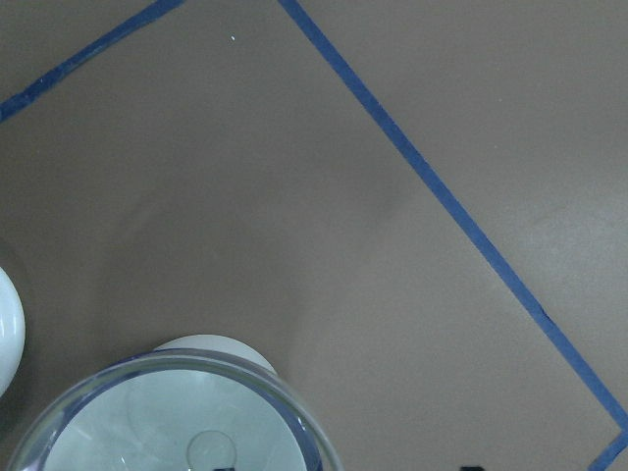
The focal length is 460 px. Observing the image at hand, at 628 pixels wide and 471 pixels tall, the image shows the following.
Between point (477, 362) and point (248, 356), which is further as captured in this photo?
point (477, 362)

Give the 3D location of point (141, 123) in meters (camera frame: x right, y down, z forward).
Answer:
(-0.103, -0.068, 0.272)

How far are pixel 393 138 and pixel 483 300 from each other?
4.65 inches

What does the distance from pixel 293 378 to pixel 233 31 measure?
0.708ft

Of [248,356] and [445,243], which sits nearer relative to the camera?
[248,356]

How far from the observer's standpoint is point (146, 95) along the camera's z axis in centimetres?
27.3

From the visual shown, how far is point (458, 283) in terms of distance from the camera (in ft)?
0.95

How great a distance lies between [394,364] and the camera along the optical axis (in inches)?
11.02

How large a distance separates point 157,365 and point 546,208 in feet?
0.84

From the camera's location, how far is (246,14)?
286mm

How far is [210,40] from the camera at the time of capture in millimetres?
281

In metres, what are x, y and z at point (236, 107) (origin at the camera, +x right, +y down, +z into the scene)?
(-0.047, -0.080, 0.280)

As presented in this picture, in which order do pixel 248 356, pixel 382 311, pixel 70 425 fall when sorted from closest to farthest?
pixel 70 425
pixel 248 356
pixel 382 311

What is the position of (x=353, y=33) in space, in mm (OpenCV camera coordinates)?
(26, -132, 294)

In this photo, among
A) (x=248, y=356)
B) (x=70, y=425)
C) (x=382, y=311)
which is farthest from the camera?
(x=382, y=311)

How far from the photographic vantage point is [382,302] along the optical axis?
282 millimetres

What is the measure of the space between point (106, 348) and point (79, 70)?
16.4 cm

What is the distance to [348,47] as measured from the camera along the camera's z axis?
0.961 feet

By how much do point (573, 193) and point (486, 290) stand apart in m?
0.09

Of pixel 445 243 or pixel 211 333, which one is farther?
pixel 445 243

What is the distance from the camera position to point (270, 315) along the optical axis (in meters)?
0.27

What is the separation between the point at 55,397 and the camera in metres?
0.25

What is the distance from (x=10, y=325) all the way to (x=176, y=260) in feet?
0.30
